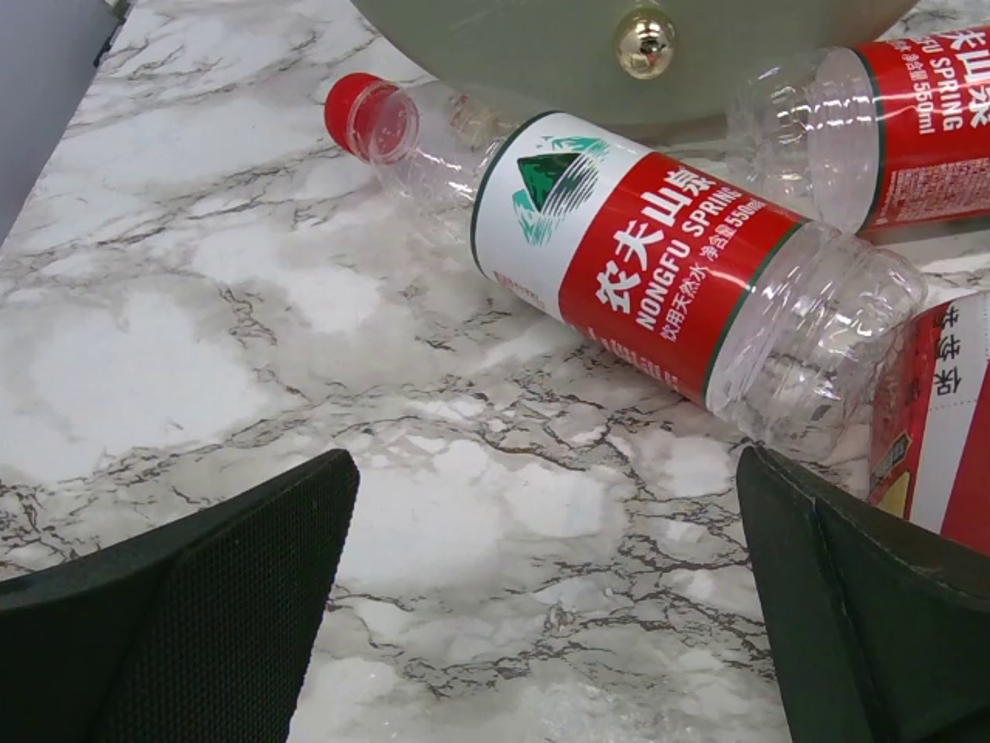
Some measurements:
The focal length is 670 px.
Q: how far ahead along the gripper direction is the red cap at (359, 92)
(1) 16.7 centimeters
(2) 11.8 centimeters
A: 1
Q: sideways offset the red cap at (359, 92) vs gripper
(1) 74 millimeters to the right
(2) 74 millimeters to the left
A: 2
